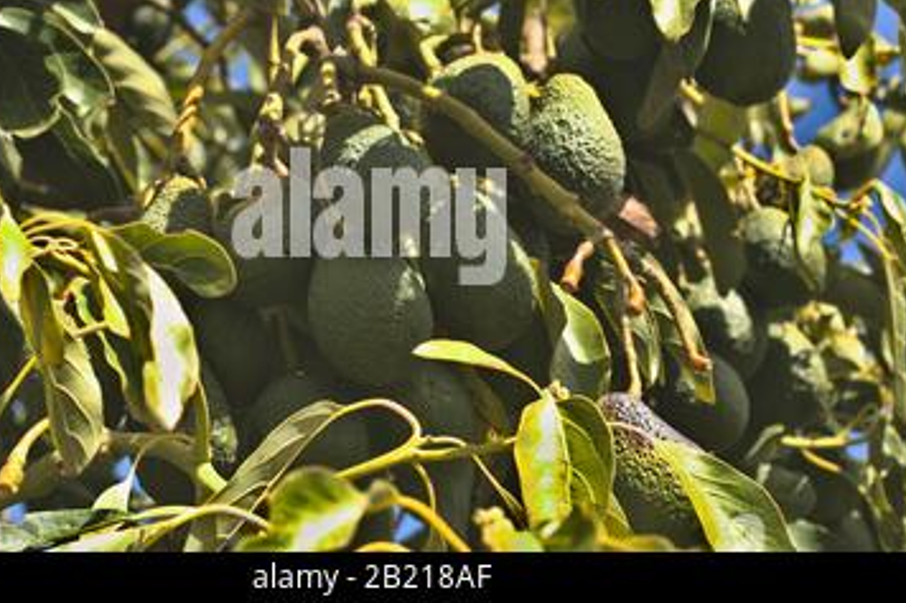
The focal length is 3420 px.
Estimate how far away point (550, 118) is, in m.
2.119
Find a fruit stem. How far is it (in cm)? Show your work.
Position in the image: (487, 138)
Opposite edges: (334, 57), (606, 230)
Size in the image = sqrt((606 - 334)**2 + (230 - 57)**2) = 322 px
Actual size ~ 19.5 cm
Depth = focal length * actual size / size in the image = 3420 * 19.5 / 322 = 207.1 cm
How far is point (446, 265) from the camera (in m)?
2.013
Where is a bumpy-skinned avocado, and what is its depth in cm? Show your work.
Position in the image: (482, 301)
Opposite edges: (474, 194), (494, 349)
Size in the image = sqrt((494 - 474)**2 + (349 - 194)**2) = 156 px
Actual size ~ 9.2 cm
Depth = focal length * actual size / size in the image = 3420 * 9.2 / 156 = 201.7 cm
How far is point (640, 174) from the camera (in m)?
2.253
